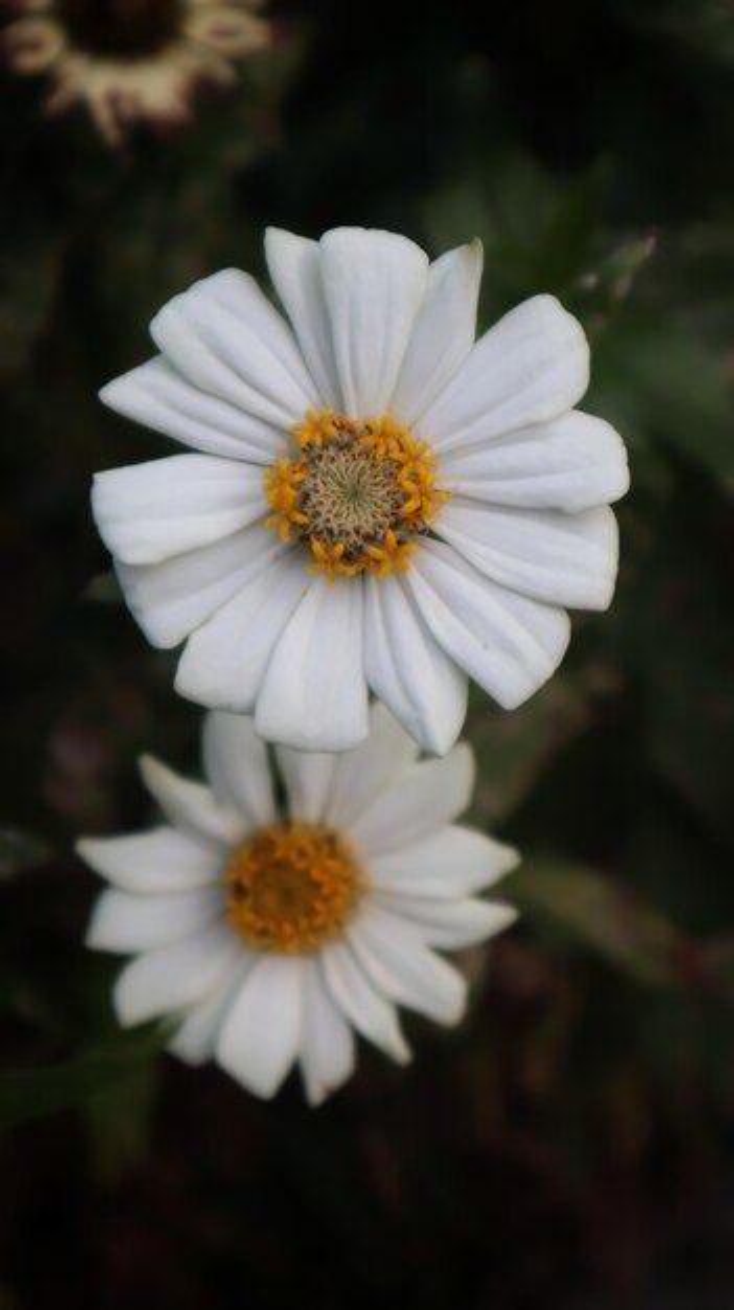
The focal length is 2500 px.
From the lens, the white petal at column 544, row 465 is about 10.1 inches away.
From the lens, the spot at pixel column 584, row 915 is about 13.1 inches away.
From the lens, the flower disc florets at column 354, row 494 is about 10.4 inches away.
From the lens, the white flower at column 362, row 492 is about 10.4 inches away.
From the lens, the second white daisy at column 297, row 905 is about 11.4 inches away.
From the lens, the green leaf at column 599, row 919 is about 13.1 inches away.
